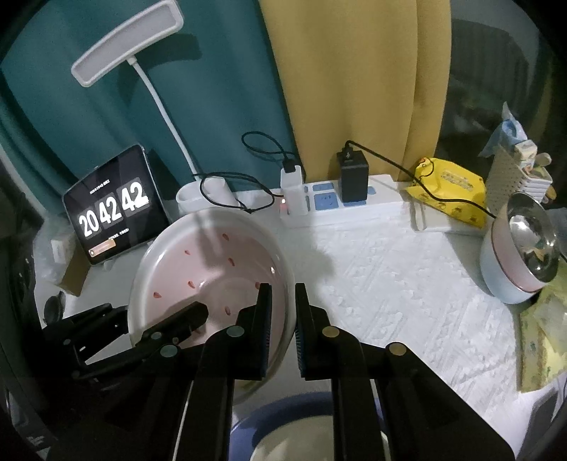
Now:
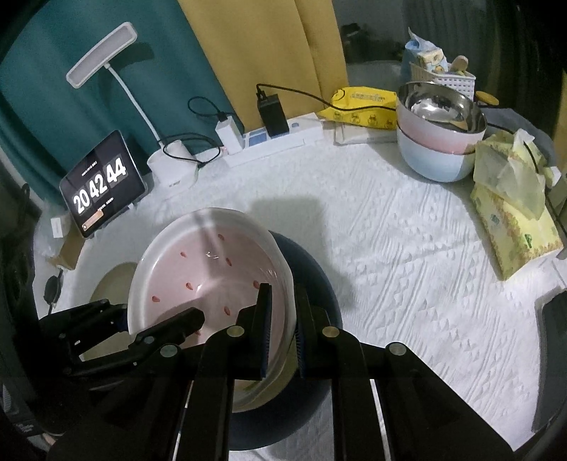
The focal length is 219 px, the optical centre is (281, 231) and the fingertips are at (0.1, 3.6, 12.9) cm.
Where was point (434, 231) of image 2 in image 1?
[487, 351]
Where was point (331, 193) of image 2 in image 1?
[409, 301]
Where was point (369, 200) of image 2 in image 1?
[443, 314]
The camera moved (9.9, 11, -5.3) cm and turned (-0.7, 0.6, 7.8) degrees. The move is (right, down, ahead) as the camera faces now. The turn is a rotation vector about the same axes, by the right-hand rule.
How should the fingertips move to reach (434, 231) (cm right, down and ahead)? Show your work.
Match in image 1: (487, 351)
Lens distortion: too large to triangulate
Depth by eye ≈ 20.0 cm
Right of the camera ≈ 17.1 cm
Down from the camera ≈ 0.0 cm
From the fingertips = (right, down, depth) - fingertips = (17.1, 0.0, 20.0) - (0.1, 3.6, 12.9) = (17.0, -3.6, 7.1) cm
Between the fingers? no
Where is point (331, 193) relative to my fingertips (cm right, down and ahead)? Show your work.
Match in image 1: (409, 301)
Lens distortion: too large to triangulate
Depth by eye ≈ 28.1 cm
Right of the camera ≈ 6.6 cm
Down from the camera ≈ -5.0 cm
From the fingertips = (right, down, depth) - fingertips = (6.6, -5.0, 28.1) - (0.1, 3.6, 12.9) = (6.5, -8.6, 15.2) cm
Between the fingers? no
